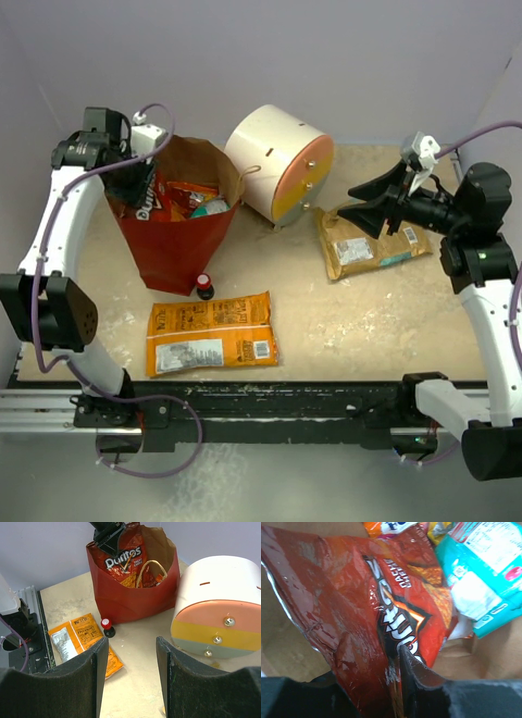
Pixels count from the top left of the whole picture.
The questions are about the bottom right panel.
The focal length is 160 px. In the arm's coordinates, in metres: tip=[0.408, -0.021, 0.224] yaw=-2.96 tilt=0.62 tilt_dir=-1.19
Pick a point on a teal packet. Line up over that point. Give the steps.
Teal packet: pixel (481, 575)
Where the gripper would land: (384, 647)
Offset right in the picture ~ 0.112 m
Offset up in the picture ~ 0.070 m
Picture right, in the arm's axes = (cos(yaw), sin(yaw)) = (cos(-2.96), sin(-2.96)) = (-0.984, -0.181)
Picture up, in the arm's axes = (-sin(yaw), cos(yaw)) = (0.181, -0.984)
Move = offset right * picture right + offset up * picture up = 0.112 * (-0.984, -0.181) + 0.070 * (0.181, -0.984) = (-0.098, -0.089) m
Target = tip + move = (0.408, -0.021) + (-0.098, -0.089) = (0.310, -0.110) m
Length of the move = sqrt((-0.098)**2 + (-0.089)**2) = 0.132 m
Lined up before moving (within 0.02 m)? 0.132 >= 0.02, so no
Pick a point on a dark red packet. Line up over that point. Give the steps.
Dark red packet: pixel (363, 603)
Where the gripper would land: (384, 647)
Offset right in the picture ~ -0.011 m
Offset up in the picture ~ 0.044 m
Picture right, in the arm's axes = (cos(yaw), sin(yaw)) = (cos(-2.96), sin(-2.96)) = (-0.984, -0.181)
Picture up, in the arm's axes = (-sin(yaw), cos(yaw)) = (0.181, -0.984)
Move = offset right * picture right + offset up * picture up = -0.011 * (-0.984, -0.181) + 0.044 * (0.181, -0.984) = (0.019, -0.041) m
Target = tip + move = (0.408, -0.021) + (0.019, -0.041) = (0.427, -0.062) m
Length of the move = sqrt(0.019**2 + (-0.041)**2) = 0.045 m
Lined up before moving (within 0.02 m)? 0.045 >= 0.02, so no
